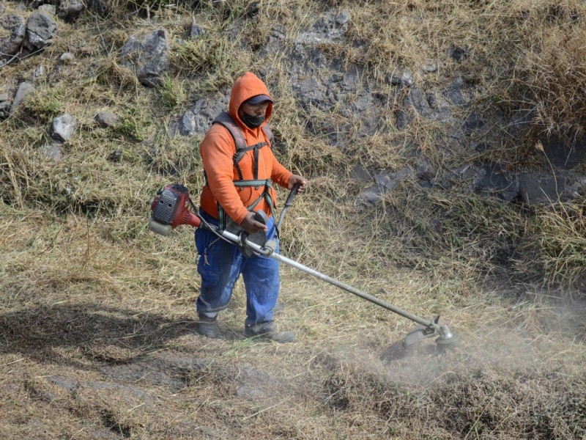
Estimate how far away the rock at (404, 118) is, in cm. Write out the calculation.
Endpoints: (401, 109), (401, 129)
Actual size ≈ 19.3 cm
Apparent size = 129 - 109 = 20 px
Focal length ≈ 1300 px
Distance from the camera = focal length × actual size / apparent size = 1300 × 19.3 / 20 = 1254.5 cm
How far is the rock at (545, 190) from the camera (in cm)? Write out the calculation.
Endpoints: (519, 188), (565, 188)
Actual size ≈ 38.2 cm
Apparent size = 565 - 519 = 46 px
Distance from the camera = focal length × actual size / apparent size = 1300 × 38.2 / 46 = 1079.6 cm
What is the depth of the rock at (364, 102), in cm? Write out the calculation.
Endpoints: (363, 94), (363, 111)
Actual size ≈ 16.3 cm
Apparent size = 111 - 94 = 17 px
Distance from the camera = focal length × actual size / apparent size = 1300 × 16.3 / 17 = 1246.5 cm
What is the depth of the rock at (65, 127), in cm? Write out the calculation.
Endpoints: (65, 113), (65, 142)
Actual size ≈ 28.9 cm
Apparent size = 142 - 113 = 29 px
Distance from the camera = focal length × actual size / apparent size = 1300 × 28.9 / 29 = 1295.5 cm
